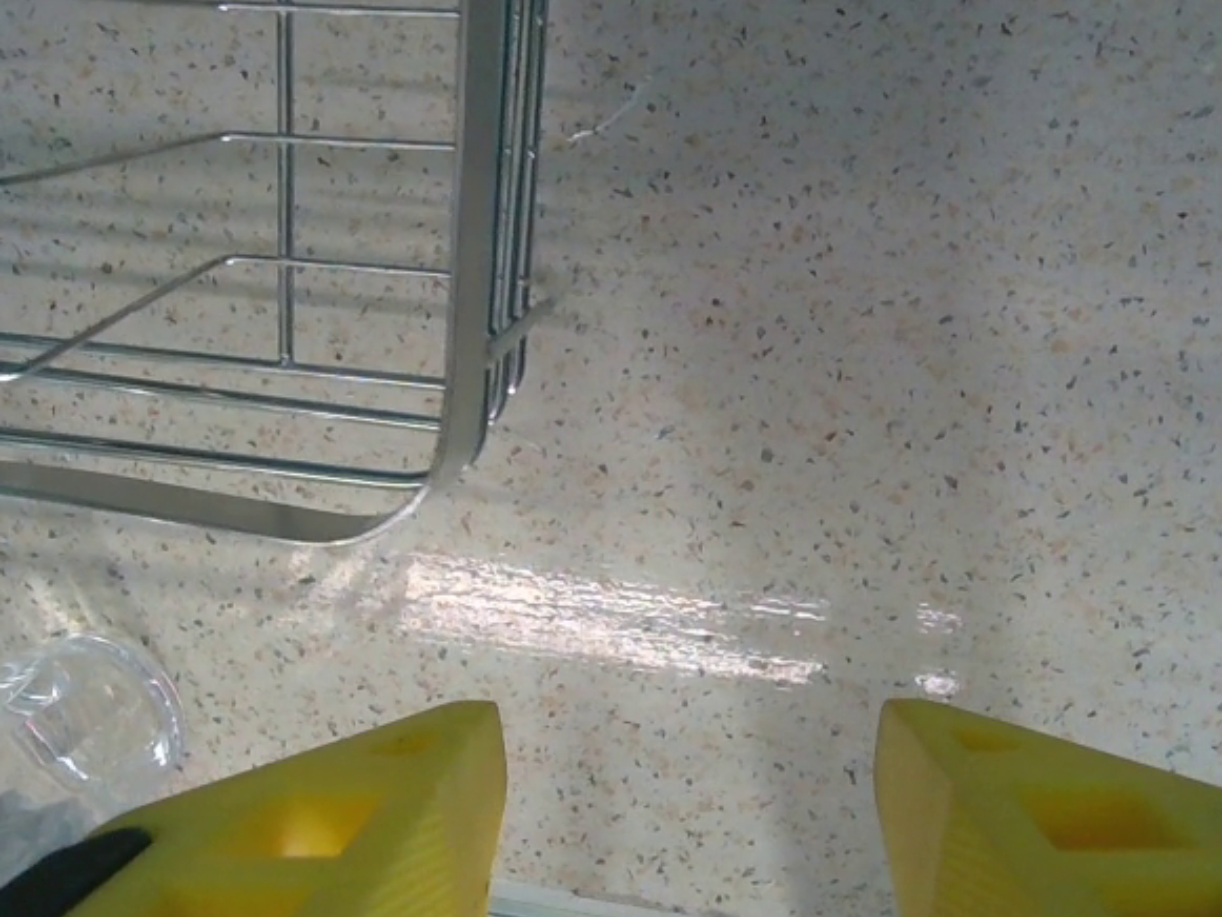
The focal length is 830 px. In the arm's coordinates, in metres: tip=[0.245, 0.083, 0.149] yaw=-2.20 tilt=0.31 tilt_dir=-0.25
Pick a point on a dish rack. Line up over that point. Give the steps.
Dish rack: pixel (278, 425)
Going straight down, the gripper lands at: (746, 475)
Error right in the picture ≈ -0.141 m
Error up in the picture ≈ 0.014 m
Picture right, in the arm's axes = (cos(yaw), sin(yaw)) = (cos(-2.20), sin(-2.20)) = (-0.589, -0.808)
Picture up, in the arm's axes = (-sin(yaw), cos(yaw)) = (0.808, -0.589)
Move = error right · picture right + error up · picture up = -0.141 · (-0.589, -0.808) + 0.014 · (0.808, -0.589) = (0.094, 0.106) m
Goal = tip + move = (0.245, 0.083) + (0.094, 0.106) = (0.339, 0.189) m
Distance to move = √(0.094² + 0.106²) = 0.142 m
Lined up already (within 0.02 m)? 0.142 ≥ 0.02, so no
